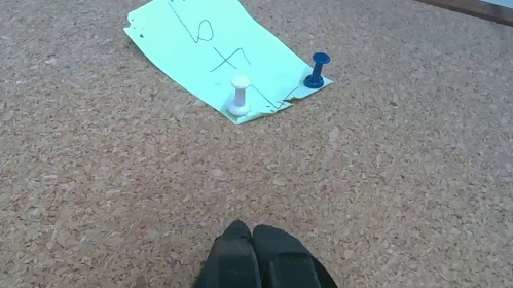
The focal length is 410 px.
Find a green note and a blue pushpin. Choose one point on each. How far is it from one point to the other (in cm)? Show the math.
Green note: at (219, 43), depth ~ 17.4 cm
Blue pushpin: at (317, 70), depth ~ 15.5 cm
Offset in the image plane ~ 4.2 cm
Depth offset = 17.4 - 15.5 = 1.9 cm
Total distance = sqrt(offset in the image plane**2 + depth offset**2) = sqrt(4.2**2 + 1.9**2) = 4.6 cm
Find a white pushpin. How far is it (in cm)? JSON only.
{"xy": [241, 96], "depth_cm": 13.6}
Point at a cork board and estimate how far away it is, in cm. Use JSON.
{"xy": [45, 213], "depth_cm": 10.8}
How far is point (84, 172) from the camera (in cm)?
11.9
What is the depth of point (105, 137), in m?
0.130
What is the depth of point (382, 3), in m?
0.219
